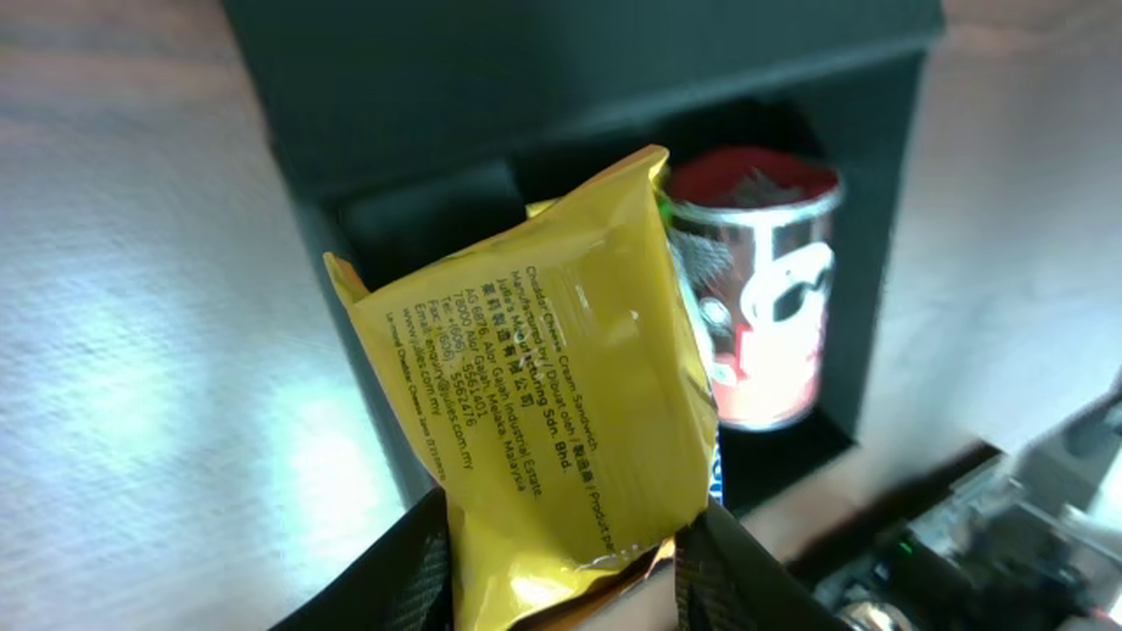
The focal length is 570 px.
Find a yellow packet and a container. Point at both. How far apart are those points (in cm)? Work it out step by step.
Yellow packet: at (553, 395), depth ~ 8.2 cm
Container: at (579, 79), depth ~ 13.5 cm
Difference across the image ~ 6.8 cm
Depth difference = 13.5 - 8.2 = 5.3 cm
Total distance = sqrt(difference across the image**2 + depth difference**2) = sqrt(6.8**2 + 5.3**2) = 8.6 cm
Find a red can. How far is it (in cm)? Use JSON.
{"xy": [756, 288], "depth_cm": 21.9}
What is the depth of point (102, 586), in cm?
19.8
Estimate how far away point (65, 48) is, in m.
0.140
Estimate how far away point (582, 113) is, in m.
0.136
